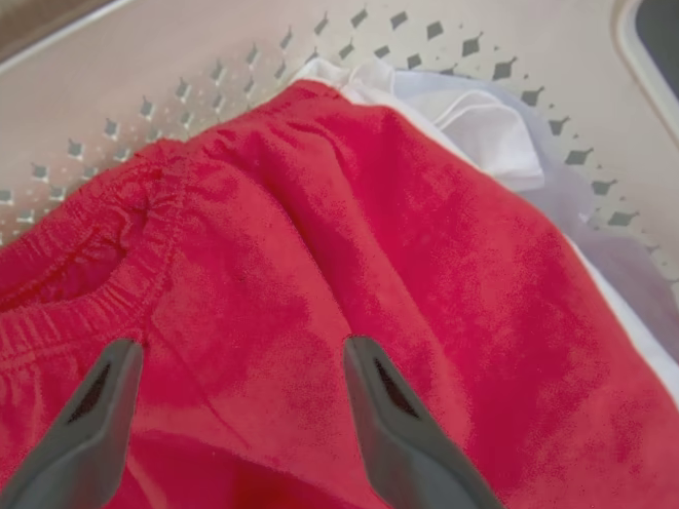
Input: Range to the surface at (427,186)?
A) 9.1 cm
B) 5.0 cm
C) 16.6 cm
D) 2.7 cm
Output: C
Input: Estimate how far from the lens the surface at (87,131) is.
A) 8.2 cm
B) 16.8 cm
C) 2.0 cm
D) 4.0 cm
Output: B
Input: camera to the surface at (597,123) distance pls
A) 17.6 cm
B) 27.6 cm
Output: A
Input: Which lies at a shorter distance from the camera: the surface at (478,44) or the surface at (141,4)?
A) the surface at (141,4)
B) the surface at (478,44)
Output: A
